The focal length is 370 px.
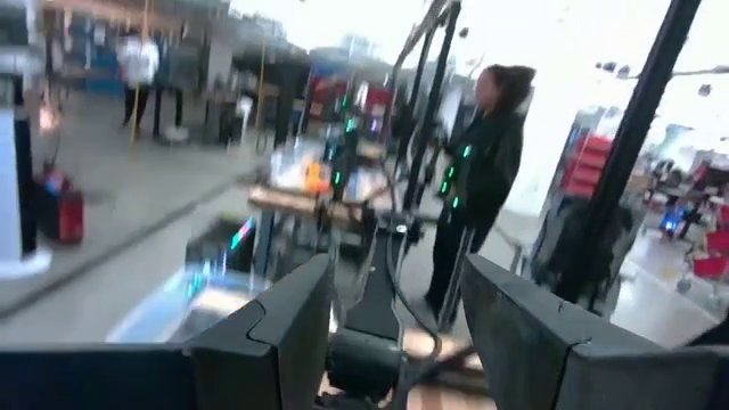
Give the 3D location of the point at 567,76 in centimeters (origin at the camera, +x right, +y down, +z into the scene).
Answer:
(254.0, -166.0, 462.7)

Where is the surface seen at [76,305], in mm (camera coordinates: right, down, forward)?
(-1598, 538, 2012)

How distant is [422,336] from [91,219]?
10.284ft

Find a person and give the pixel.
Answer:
(484, 171)

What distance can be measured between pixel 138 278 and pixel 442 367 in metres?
2.292

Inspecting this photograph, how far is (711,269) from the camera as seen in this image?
4.009 meters

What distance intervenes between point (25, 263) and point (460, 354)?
2736 millimetres

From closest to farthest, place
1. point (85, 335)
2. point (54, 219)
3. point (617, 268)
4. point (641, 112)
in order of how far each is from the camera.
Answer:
1. point (641, 112)
2. point (85, 335)
3. point (617, 268)
4. point (54, 219)

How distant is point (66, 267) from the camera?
2.306m

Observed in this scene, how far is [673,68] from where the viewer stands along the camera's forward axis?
1.892ft

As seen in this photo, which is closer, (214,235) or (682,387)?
(682,387)

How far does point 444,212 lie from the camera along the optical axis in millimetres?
1993

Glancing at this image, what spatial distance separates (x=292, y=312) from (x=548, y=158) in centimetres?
553.8

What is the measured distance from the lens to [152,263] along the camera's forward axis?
2555 millimetres

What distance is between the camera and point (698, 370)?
3.9 cm

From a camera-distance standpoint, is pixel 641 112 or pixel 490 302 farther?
pixel 641 112

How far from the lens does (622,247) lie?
201.7 cm

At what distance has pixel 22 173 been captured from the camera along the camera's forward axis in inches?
83.33
